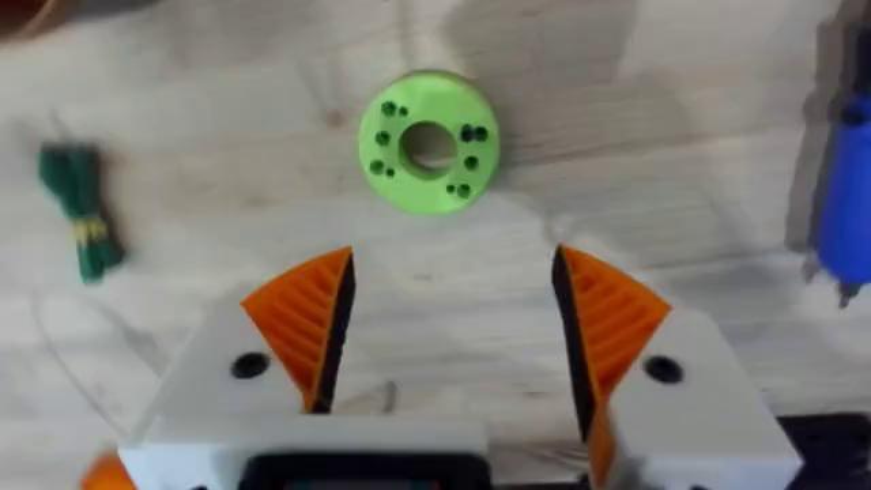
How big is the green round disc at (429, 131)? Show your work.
Actual size ≈ 8.7 cm
Edge pixels: (429, 72), (429, 213)
Size in the image = 213 - 72 = 141 px
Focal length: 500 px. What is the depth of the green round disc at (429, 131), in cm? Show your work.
Depth = focal length · actual size / size in the image = 500 · 8.7 / 141 = 30.9 cm
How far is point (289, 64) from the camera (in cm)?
31.3
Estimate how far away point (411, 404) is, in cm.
44.0
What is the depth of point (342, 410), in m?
0.45
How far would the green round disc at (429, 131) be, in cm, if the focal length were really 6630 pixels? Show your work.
Depth = focal length · actual size / size in the image = 6630 · 8.7 / 141 = 409.1 cm
